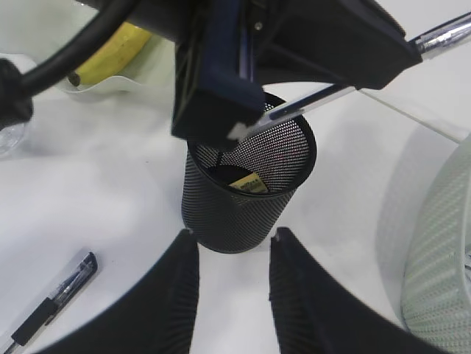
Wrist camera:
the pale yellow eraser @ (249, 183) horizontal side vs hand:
right
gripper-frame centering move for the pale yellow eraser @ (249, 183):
right: 1.6 cm and down: 7.0 cm
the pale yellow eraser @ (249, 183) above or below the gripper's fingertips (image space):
above
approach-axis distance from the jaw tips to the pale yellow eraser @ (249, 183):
17.3 cm
